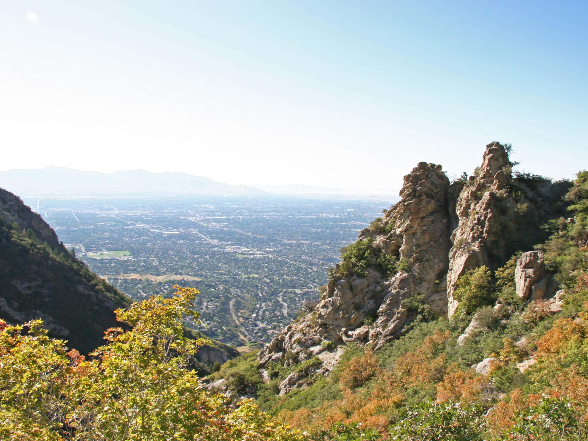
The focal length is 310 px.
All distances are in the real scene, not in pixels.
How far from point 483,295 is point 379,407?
807 centimetres

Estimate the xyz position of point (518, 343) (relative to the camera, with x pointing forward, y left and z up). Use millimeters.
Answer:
(12414, -9054, -4978)

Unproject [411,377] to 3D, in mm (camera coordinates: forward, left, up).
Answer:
(13883, -5288, -7100)

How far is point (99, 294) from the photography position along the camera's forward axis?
4984 cm

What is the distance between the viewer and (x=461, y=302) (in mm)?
16703

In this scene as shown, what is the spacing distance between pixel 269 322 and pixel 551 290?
7092 cm

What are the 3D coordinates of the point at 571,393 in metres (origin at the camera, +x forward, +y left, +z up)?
(7.42, -6.69, -4.16)

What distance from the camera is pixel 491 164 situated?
20.3m

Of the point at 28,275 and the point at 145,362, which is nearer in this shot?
the point at 145,362

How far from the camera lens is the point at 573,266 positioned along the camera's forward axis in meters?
13.6

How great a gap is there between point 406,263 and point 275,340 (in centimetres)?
1348

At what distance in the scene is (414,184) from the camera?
79.2 feet

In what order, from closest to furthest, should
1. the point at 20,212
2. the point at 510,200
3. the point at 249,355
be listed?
the point at 510,200, the point at 249,355, the point at 20,212

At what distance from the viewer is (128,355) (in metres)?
8.18

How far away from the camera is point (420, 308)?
1939cm

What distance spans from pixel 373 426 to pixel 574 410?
636cm

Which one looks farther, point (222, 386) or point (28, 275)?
point (28, 275)

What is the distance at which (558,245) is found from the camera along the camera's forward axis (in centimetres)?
1508

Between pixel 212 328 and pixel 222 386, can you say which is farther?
pixel 212 328

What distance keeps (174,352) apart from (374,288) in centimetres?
1387

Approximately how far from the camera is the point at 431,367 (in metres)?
13.5

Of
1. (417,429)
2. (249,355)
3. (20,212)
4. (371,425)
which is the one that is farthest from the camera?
(20,212)

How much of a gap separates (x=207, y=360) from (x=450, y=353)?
4892 centimetres
